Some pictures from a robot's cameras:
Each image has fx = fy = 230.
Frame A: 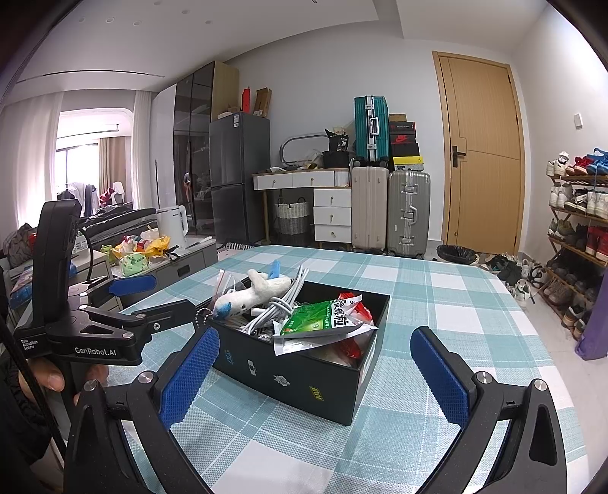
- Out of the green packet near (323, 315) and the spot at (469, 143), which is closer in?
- The green packet near (323, 315), it seems.
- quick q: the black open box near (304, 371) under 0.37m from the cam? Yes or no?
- yes
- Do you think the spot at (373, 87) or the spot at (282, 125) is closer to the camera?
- Looks like the spot at (373, 87).
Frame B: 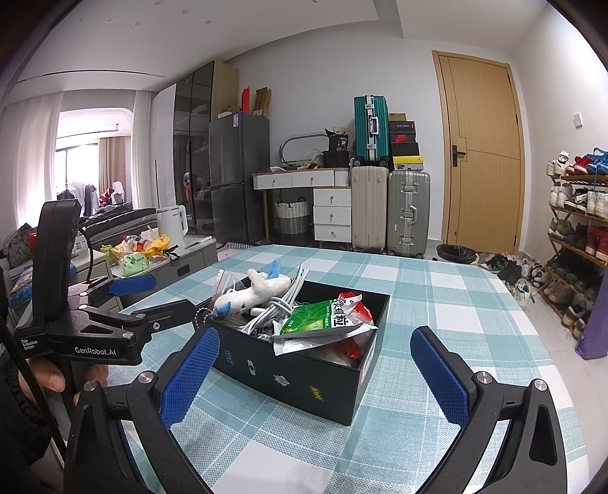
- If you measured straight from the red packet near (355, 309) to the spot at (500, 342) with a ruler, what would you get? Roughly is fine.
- The distance is about 0.2m.
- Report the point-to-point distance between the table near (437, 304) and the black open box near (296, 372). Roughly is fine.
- About 0.3m, straight-line.
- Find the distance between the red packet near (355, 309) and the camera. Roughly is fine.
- Around 0.2m.
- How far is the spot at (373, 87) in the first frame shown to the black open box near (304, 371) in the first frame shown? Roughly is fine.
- Estimated: 2.6m.
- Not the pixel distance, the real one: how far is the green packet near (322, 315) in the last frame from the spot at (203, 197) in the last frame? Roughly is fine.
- It's about 2.9m.
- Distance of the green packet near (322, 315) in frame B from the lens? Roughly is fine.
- The camera is 0.2m from the green packet near (322, 315) in frame B.
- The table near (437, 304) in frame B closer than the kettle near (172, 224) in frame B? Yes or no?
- yes
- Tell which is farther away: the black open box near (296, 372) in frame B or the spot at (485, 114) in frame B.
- The spot at (485, 114) in frame B is the more distant one.
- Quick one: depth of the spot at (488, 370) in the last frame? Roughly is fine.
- Roughly 0.2m from the viewpoint.
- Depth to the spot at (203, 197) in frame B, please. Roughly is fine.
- Its depth is about 2.6m.
